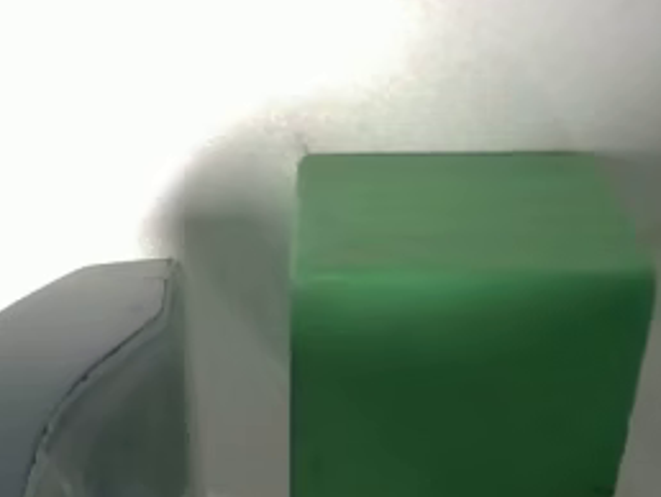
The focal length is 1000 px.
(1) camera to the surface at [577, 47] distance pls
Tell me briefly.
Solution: It's 0.144 m away.
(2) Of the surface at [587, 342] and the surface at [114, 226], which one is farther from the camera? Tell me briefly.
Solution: The surface at [114, 226], it's more distant.
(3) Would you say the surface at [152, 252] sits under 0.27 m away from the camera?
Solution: yes
